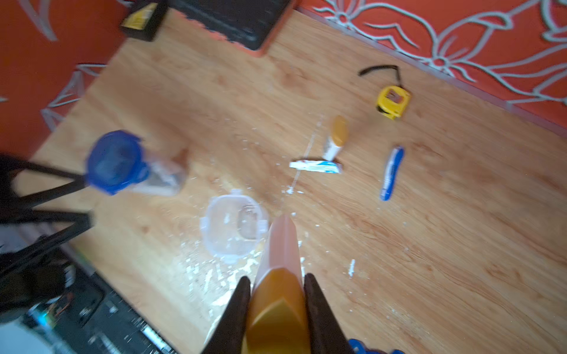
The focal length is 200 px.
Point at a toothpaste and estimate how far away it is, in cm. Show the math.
Location: (317, 166)
Edges: (289, 162), (341, 168)
Size in pixels = √((341 - 289)² + (168 - 162)²) = 52 px
Physical size ≈ 10.2 cm
Depth = focal length × physical size / size in pixels = 200 × 10.2 / 52 = 39.2 cm
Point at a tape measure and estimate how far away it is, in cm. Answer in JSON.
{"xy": [392, 100], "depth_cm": 39.8}
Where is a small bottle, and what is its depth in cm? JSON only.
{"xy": [337, 138], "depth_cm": 29.6}
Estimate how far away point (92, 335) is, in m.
0.383
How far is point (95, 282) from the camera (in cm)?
40.5
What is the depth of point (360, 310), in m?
0.349
